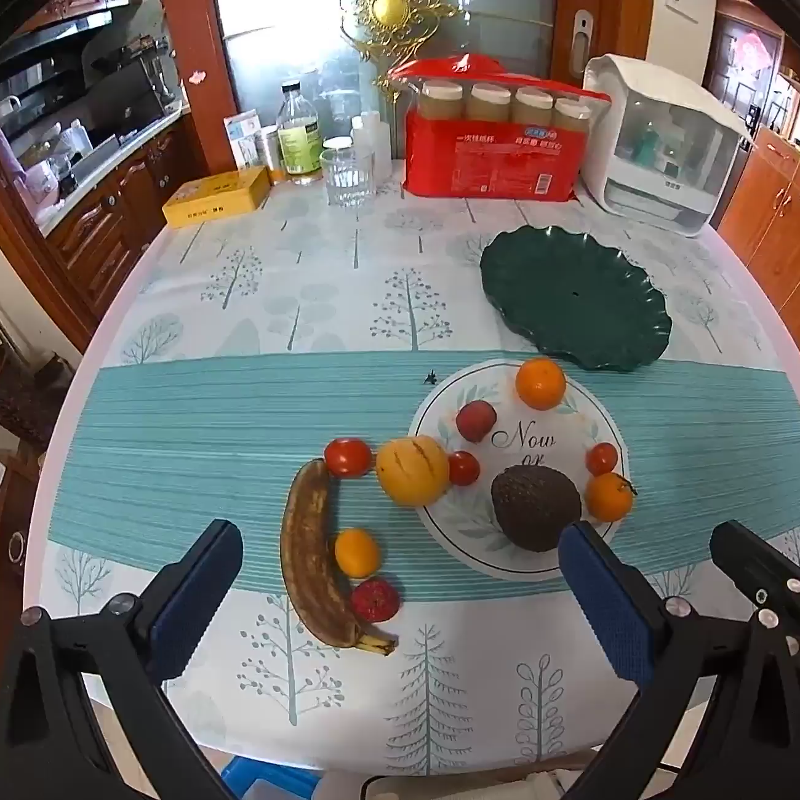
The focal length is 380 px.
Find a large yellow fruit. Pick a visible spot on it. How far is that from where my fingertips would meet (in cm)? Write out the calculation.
Where the fingertips would meet: at (395, 515), depth ~ 13.1 cm
Large yellow fruit: at (413, 465), depth ~ 25.2 cm
Ahead = object depth - fingertip depth = 25.2 - 13.1 = 12.1 cm
Right of the fingertips ~ 1.2 cm
Down from the fingertips ~ -0.2 cm
Distance = sqrt(ahead**2 + right**2 + down**2) = sqrt(12.1**2 + 1.2**2 + (-0.2)**2) = 12.2 cm
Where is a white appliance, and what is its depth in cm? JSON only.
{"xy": [663, 145], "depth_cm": 37.8}
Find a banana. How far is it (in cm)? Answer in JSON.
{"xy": [317, 598], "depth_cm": 22.8}
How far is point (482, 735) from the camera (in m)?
0.197
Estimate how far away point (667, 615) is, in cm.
5.9
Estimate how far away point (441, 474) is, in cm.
25.9
